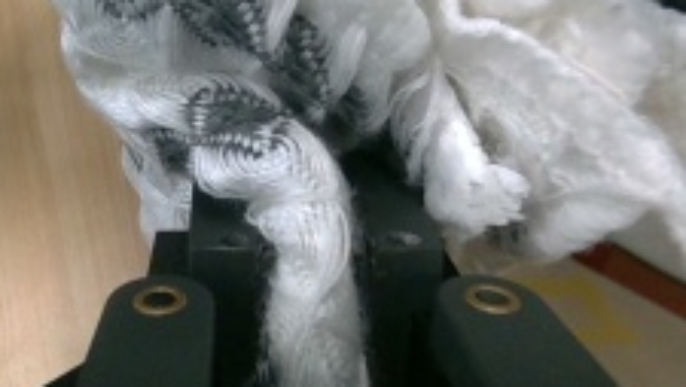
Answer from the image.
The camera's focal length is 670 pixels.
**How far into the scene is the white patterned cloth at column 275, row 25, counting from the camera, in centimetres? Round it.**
That's 8cm.

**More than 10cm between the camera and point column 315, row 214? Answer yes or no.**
No

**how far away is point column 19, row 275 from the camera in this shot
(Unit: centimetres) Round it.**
I'd say 27cm.

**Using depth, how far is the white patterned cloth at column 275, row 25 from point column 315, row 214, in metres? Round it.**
Roughly 0.02m in a straight line.

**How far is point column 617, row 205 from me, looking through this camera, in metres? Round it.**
0.09m or so.

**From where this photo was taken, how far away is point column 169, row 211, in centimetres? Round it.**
It's about 10cm away.

